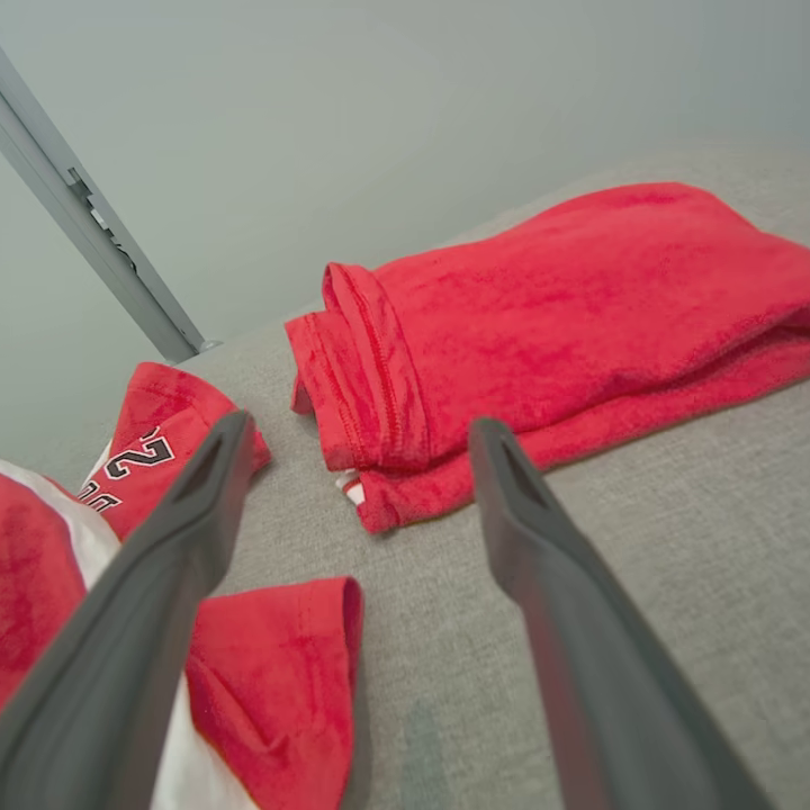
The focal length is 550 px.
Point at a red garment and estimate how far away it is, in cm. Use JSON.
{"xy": [597, 324], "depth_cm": 22.0}
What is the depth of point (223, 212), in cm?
66.4
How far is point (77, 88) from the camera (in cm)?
57.1
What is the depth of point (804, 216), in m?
0.269
